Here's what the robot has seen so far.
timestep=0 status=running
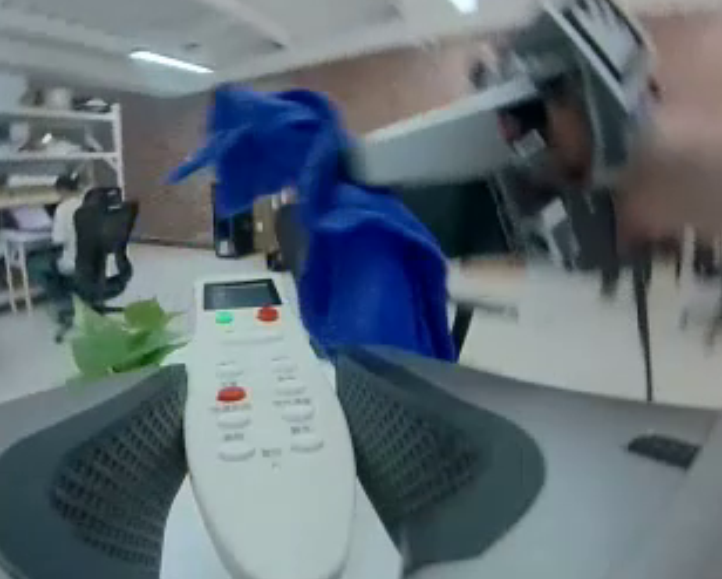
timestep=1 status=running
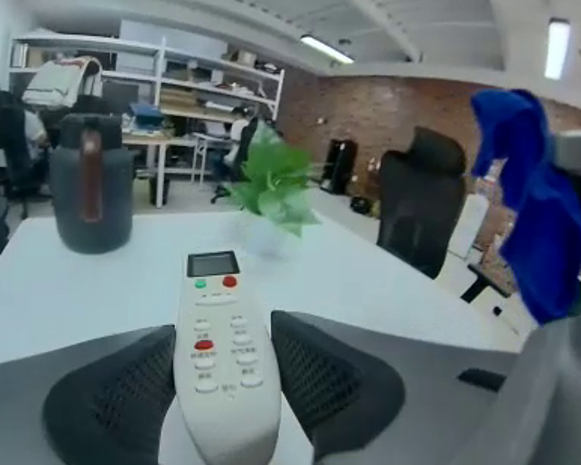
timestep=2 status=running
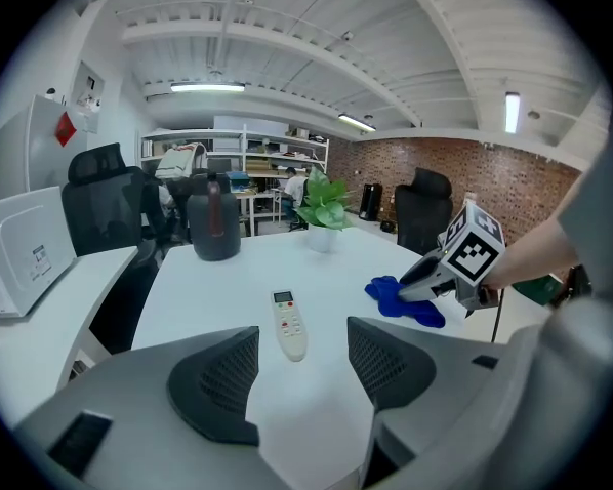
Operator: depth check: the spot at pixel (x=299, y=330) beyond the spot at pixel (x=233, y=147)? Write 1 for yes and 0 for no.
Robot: 0
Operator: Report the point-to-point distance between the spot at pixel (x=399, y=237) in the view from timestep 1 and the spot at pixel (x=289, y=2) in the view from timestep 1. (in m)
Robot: 3.46 m
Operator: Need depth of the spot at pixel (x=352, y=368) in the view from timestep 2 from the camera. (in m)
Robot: 0.17 m
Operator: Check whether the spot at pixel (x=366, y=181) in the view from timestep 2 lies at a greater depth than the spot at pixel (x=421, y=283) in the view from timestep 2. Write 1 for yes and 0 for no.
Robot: 1
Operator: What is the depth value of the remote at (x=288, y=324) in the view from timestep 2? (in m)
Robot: 0.22 m
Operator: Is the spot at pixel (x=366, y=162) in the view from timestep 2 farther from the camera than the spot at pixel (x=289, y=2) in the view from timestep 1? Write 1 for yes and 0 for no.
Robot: 1
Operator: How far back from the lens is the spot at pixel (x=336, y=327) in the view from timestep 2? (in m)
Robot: 0.23 m
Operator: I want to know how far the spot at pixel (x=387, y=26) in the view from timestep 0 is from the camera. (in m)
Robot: 3.52 m
